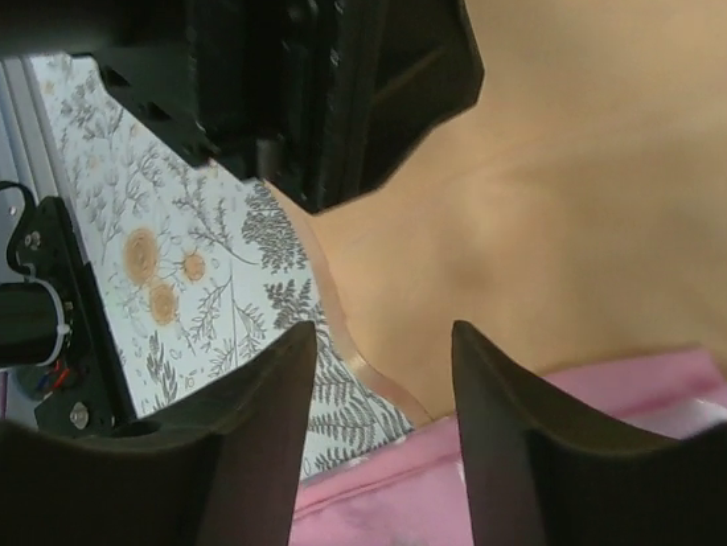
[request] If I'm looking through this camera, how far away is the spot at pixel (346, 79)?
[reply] approximately 9.3 centimeters
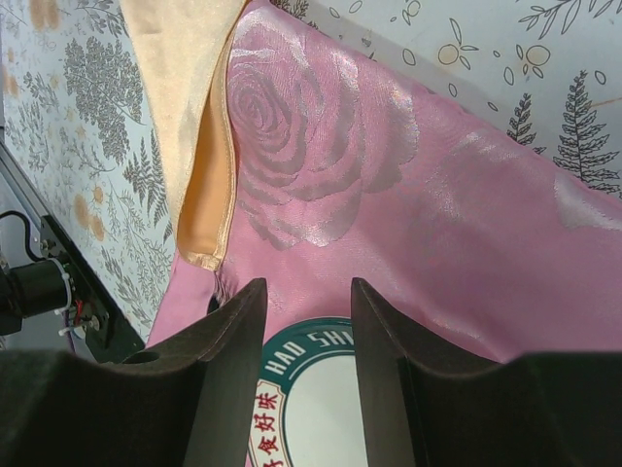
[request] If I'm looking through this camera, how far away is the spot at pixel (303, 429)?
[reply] approximately 24.6 centimeters
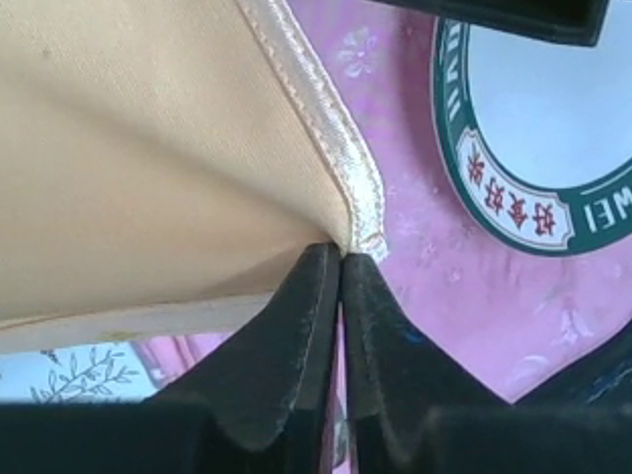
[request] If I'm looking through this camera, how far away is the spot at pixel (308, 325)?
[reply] approximately 10.4 centimeters
